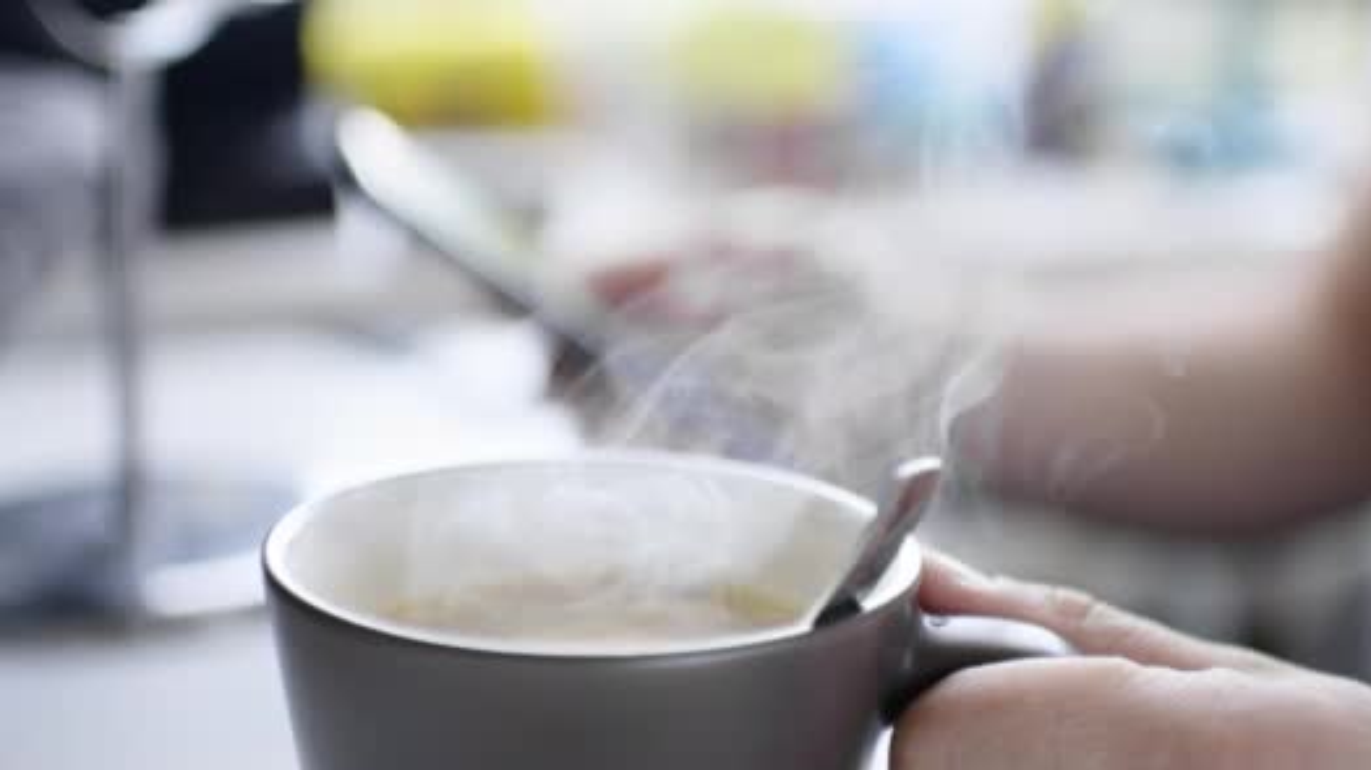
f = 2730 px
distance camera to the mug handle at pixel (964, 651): 0.388 m
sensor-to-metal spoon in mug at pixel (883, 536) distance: 0.377 m
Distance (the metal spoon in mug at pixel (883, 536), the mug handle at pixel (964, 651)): 0.023 m
